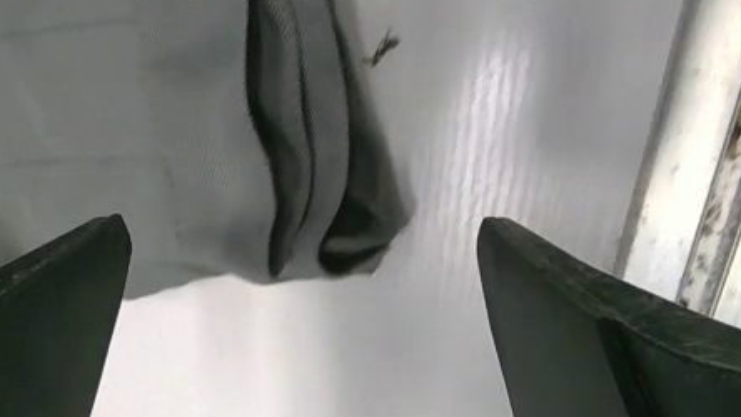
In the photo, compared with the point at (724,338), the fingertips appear higher.
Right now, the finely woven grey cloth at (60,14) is 11.7cm from the gripper tips.
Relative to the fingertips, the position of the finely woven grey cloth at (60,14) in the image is higher.
